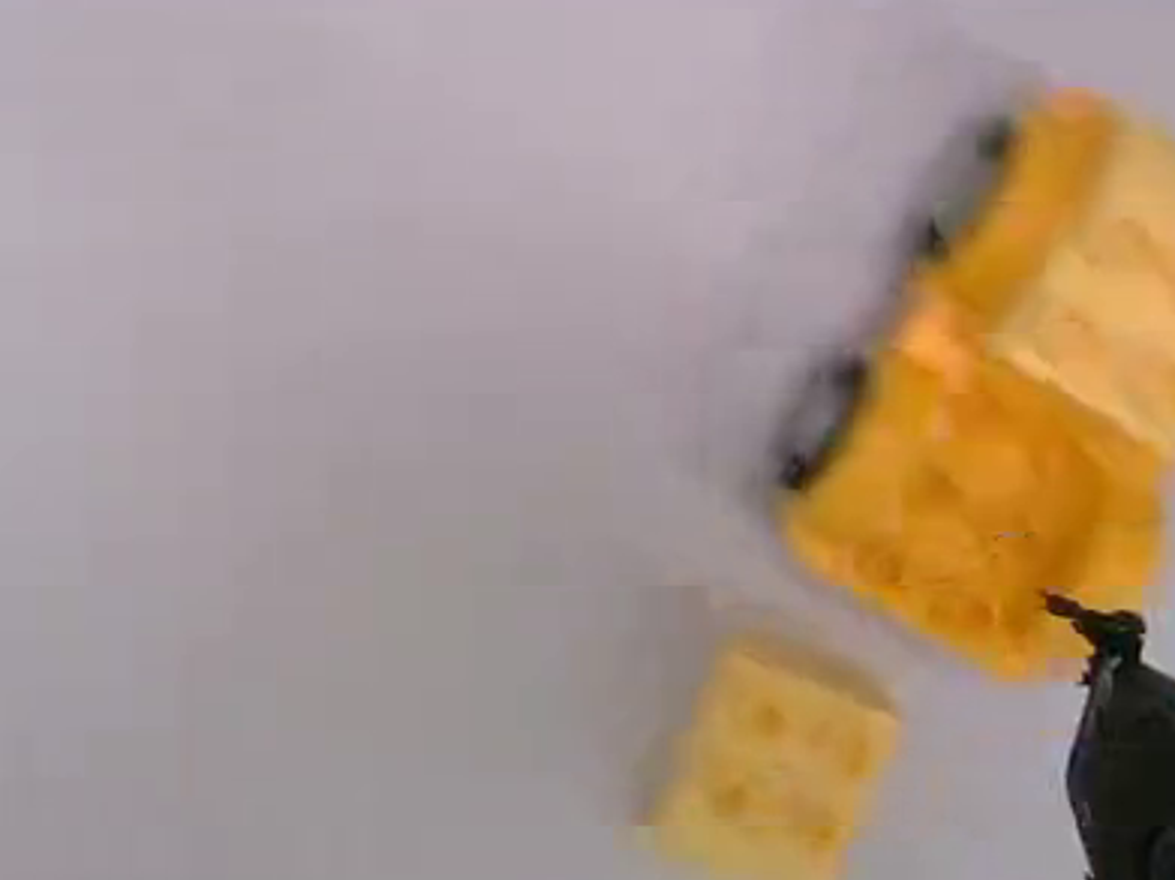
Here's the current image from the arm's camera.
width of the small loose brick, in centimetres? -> 3.4 centimetres.
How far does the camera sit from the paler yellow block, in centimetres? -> 17.7 centimetres.
